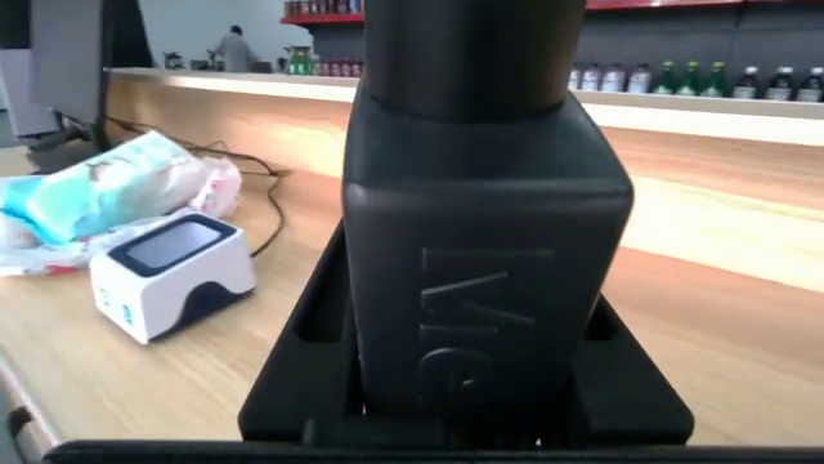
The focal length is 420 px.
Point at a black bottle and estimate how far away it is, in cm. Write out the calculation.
Location: (487, 186)
Edge pixels: (344, 208), (630, 208)
Size in pixels = 630 - 344 = 286 px
True size ≈ 3.7 cm
Depth = focal length · true size / size in pixels = 420 · 3.7 / 286 = 5.4 cm
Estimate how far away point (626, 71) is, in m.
1.768
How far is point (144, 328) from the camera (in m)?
0.342
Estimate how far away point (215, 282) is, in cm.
38.6
